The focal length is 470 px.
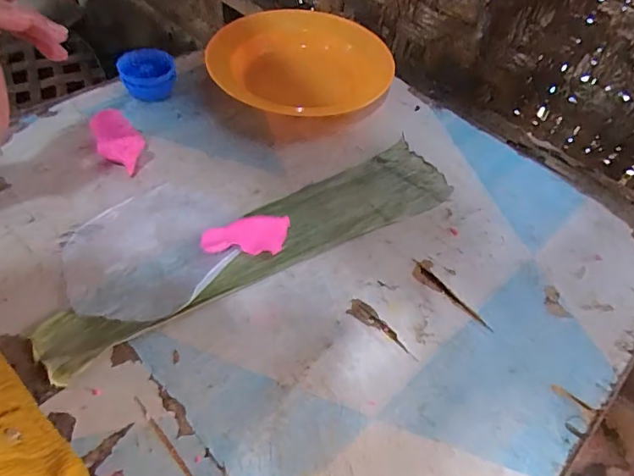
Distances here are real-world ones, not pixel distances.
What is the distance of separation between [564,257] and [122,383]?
40.2cm

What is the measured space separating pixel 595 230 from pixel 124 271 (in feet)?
1.48

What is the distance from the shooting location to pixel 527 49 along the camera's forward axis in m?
0.67

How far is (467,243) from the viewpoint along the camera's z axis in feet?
1.49

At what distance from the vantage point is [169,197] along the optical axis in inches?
17.98

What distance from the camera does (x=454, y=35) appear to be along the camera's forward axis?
2.418 ft

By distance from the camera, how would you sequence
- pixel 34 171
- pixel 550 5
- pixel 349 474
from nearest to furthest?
pixel 349 474 → pixel 34 171 → pixel 550 5

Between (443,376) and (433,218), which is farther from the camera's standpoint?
(433,218)

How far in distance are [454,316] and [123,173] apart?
0.34 meters

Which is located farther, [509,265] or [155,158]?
[155,158]

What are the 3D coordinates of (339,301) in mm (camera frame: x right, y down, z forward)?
(19, 55, 404)

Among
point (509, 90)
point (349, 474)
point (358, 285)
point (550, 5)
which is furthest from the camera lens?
point (509, 90)

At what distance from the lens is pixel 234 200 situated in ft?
1.53

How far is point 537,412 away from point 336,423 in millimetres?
152

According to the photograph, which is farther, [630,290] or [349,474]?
[630,290]

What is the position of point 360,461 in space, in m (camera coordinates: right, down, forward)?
(0.030, 0.153, 0.324)

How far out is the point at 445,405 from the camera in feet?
1.16

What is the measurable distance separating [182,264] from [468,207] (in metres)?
0.29

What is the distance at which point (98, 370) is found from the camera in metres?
0.34

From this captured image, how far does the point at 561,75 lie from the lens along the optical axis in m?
0.66

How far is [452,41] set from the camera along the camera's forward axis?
29.28 inches

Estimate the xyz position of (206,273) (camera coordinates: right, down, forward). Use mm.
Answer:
(-93, 29, 395)

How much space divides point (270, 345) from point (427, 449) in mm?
137
